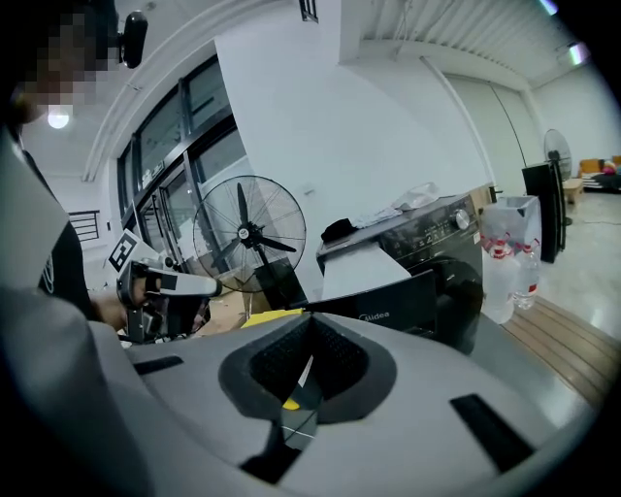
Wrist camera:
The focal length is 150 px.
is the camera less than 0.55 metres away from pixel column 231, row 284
no
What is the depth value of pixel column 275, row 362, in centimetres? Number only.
6.2
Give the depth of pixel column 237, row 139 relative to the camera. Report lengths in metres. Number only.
1.506
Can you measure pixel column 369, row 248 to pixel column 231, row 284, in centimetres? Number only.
119.0
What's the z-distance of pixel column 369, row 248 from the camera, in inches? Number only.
16.7
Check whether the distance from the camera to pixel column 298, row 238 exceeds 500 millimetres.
yes
